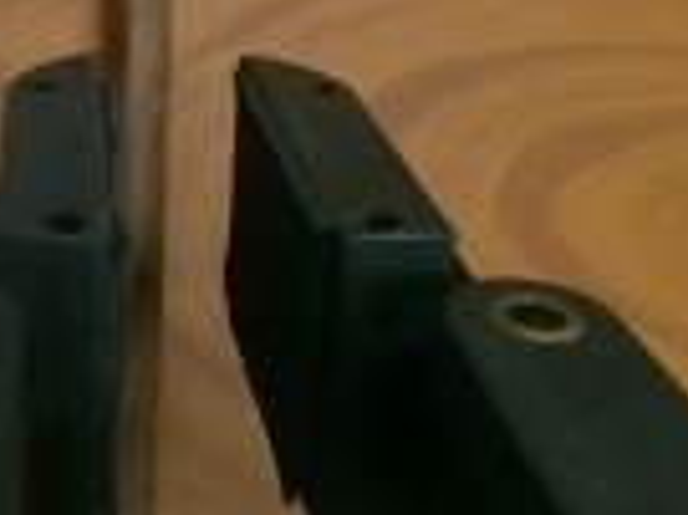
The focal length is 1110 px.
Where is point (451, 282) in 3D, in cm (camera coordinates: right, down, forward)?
(0.7, 0.2, 7.8)

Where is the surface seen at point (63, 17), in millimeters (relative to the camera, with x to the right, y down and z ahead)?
(-31, -27, 119)

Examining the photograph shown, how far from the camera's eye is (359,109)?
0.304 ft

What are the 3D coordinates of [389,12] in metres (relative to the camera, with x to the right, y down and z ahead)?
(0.005, -0.031, 0.141)

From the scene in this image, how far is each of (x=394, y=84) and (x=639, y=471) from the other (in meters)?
0.084

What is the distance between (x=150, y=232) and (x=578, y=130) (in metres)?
0.065

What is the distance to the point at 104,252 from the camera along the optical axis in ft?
0.247

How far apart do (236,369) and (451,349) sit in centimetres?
5.2

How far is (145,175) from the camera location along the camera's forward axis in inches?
4.54

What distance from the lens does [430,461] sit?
0.256 ft

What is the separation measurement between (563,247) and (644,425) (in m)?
0.084

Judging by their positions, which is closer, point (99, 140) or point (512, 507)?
point (512, 507)

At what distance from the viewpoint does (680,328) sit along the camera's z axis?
155mm

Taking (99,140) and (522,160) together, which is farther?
(522,160)

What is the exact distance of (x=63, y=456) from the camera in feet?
0.248

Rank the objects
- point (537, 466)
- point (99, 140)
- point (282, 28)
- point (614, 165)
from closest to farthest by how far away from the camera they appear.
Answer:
point (537, 466)
point (99, 140)
point (282, 28)
point (614, 165)

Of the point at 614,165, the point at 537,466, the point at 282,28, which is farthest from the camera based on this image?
the point at 614,165

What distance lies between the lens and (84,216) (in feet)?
0.252

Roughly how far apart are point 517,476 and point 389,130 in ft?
0.261

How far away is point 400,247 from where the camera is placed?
77mm

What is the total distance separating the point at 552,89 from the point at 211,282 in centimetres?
5.7

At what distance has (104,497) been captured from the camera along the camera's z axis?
80mm

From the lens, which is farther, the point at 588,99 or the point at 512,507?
the point at 588,99
